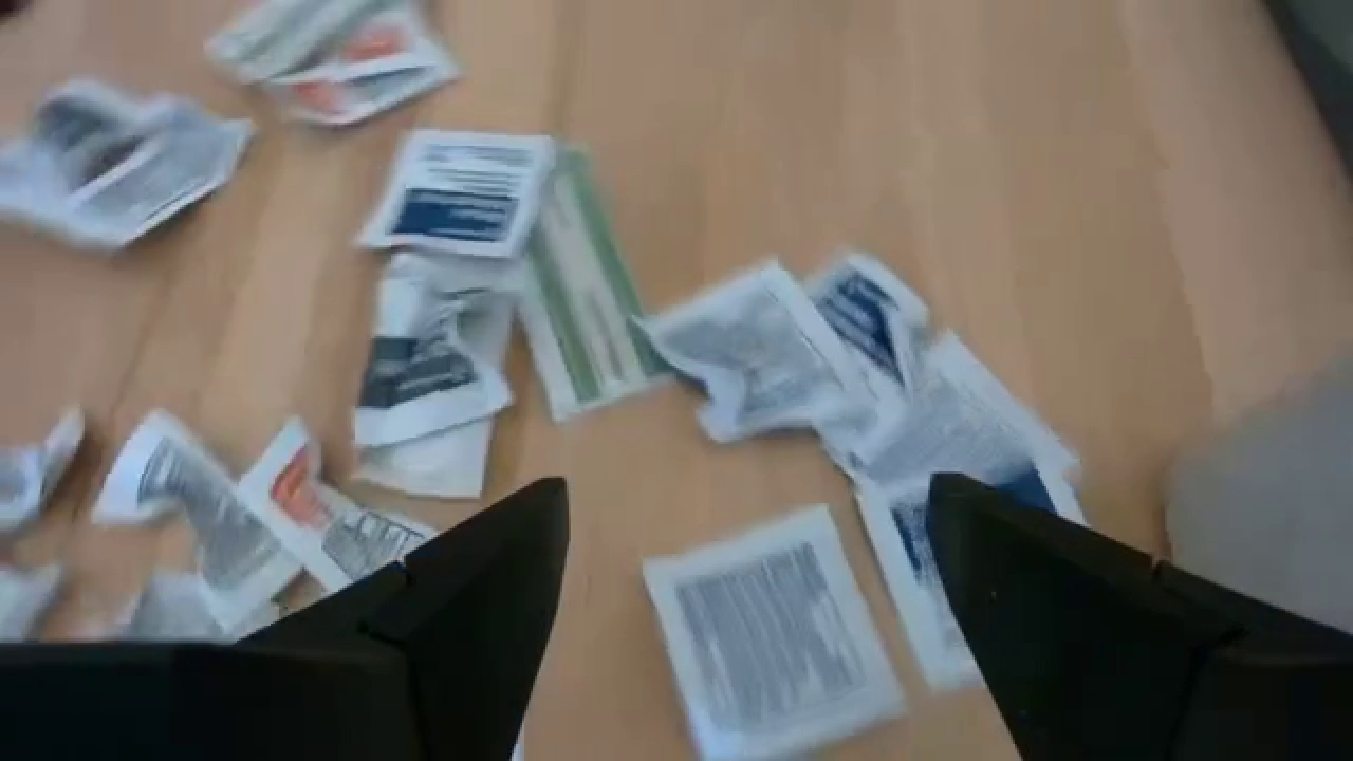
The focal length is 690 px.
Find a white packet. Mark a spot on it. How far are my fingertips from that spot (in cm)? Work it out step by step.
Where the fingertips would meet: pixel (746, 499), depth ≈ 10.9 cm
White packet: pixel (787, 683), depth ≈ 16.0 cm
Ahead = object depth − fingertip depth = 16.0 − 10.9 = 5.1 cm
Right of the fingertips ≈ 1.5 cm
Down from the fingertips ≈ 5.2 cm
Distance = √(ahead² + right² + down²) = √(5.1² + 1.5² + 5.2²) = 7.4 cm
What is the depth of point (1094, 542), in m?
0.078
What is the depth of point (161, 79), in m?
0.239
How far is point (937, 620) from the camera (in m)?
0.164
